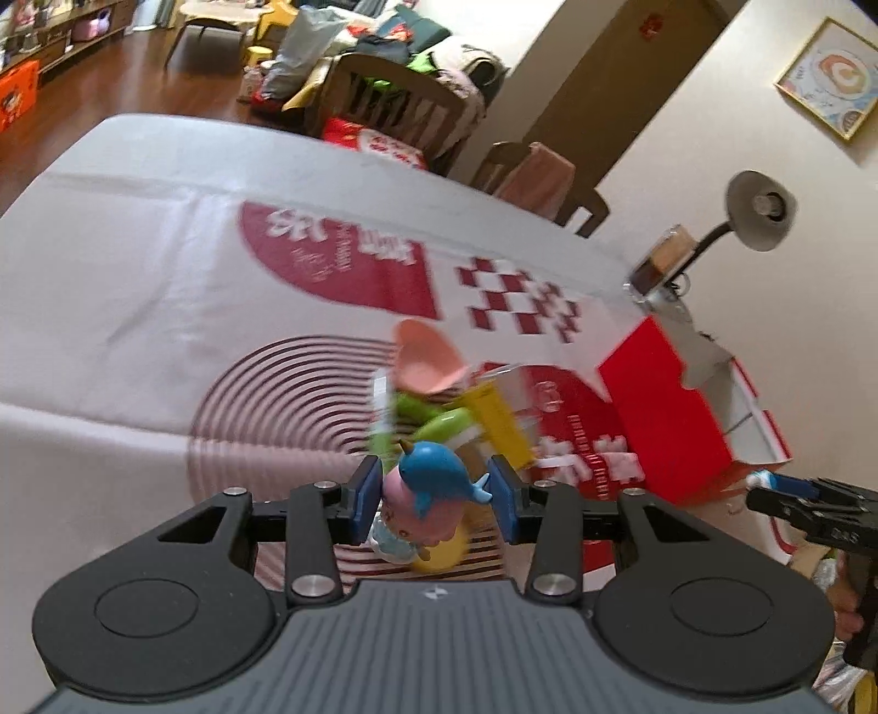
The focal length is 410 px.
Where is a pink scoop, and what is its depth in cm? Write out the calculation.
Location: (426, 357)
Edge pixels: (428, 395), (433, 325)
Size in pixels = √((433 - 428)² + (395 - 325)²) = 70 px
Real size ≈ 6.3 cm
Distance = focal length · real size / size in pixels = 410 · 6.3 / 70 = 36.9 cm
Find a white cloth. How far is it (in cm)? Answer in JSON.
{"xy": [110, 308], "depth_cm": 23.9}
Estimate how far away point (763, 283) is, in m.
0.761
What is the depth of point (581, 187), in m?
1.102
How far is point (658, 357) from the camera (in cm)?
42.0
